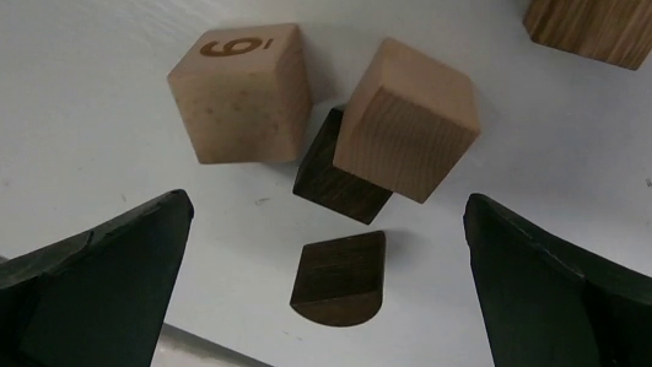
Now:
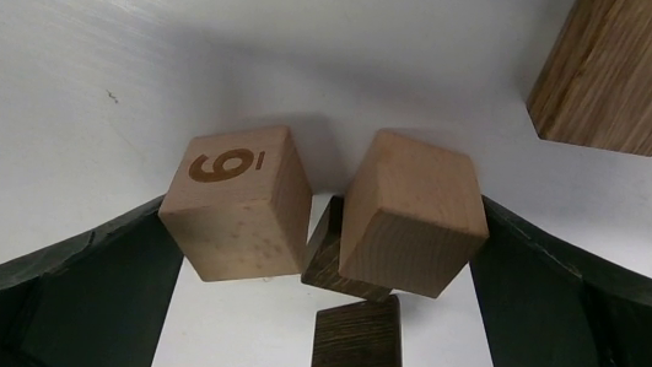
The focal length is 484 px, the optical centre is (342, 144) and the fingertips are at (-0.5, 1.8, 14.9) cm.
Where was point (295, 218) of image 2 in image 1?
[295, 107]
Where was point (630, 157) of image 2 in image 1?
[616, 75]
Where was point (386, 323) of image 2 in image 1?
[371, 254]
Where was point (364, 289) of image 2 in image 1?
[353, 205]
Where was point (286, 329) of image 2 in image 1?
[271, 265]
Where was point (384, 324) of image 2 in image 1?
[369, 255]
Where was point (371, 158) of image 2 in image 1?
[376, 59]
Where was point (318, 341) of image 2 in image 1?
[302, 270]
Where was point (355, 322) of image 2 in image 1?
[340, 253]
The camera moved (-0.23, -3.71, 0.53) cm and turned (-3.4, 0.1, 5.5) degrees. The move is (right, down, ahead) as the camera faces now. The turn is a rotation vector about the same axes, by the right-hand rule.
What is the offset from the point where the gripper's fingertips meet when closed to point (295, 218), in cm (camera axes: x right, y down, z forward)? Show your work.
Match in image 1: (295, 107)
Lens distortion: small
With the camera's turn undone = (295, 107) rotated by (3.4, -0.1, -5.5) degrees = (289, 83)
Shift in y = 83 − 218 = -135 px
Pixels from centre = 83 − 144 = -61 px
Depth = (focal length × move down − pixels from centre × move ahead) / shift = (484 × (-3.71) − (-61) × 0.53) / (-135) = (-1795.64 − (-32.33)) / (-135) = -1763.31 / (-135) = 13.1 cm
Right of the camera = (x − centre x) × depth / focal length = (295 − 342) × 13.1 / 484 = -1.3 cm
Down from the camera = (y − centre y) × depth / focal length = (218 − 144) × 13.1 / 484 = 2.0 cm
Offset = (right, down, depth) − fingertips = (-1.3, 2.0, 13.1) − (-0.5, 1.8, 14.9) = (-0.8, 0.2, -1.8) cm
Between the fingers? maybe
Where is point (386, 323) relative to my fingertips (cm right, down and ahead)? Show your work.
Match in image 1: (371, 254)
Lens distortion: small
With the camera's turn undone = (371, 254) rotated by (3.4, -0.1, -5.5) degrees = (379, 221)
Shift in y = 221 − 323 = -102 px
Pixels from centre = 221 − 144 = 77 px
Depth = (focal length × move down − pixels from centre × move ahead) / shift = (484 × (-3.71) − 77 × 0.53) / (-102) = (-1795.64 − 40.81) / (-102) = -1836.45 / (-102) = 18.0 cm
Right of the camera = (x − centre x) × depth / focal length = (386 − 342) × 18.0 / 484 = 1.6 cm
Down from the camera = (y − centre y) × depth / focal length = (323 − 144) × 18.0 / 484 = 6.7 cm
Offset = (right, down, depth) − fingertips = (1.6, 6.7, 18.0) − (-0.5, 1.8, 14.9) = (2.1, 4.9, 3.1) cm
Between the fingers? no
